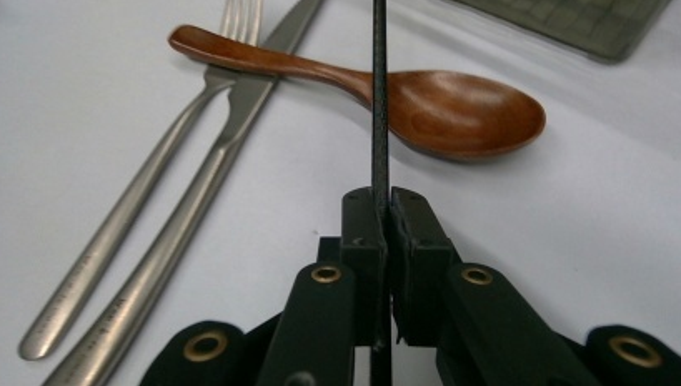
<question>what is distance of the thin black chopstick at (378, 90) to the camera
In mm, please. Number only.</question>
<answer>116</answer>
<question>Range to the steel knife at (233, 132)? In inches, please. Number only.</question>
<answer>6.5</answer>
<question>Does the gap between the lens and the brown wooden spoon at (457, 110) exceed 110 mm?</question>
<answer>yes</answer>
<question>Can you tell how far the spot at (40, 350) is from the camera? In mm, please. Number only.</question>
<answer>129</answer>
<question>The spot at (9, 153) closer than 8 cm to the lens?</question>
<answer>no</answer>
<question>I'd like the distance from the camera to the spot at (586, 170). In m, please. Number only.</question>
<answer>0.138</answer>
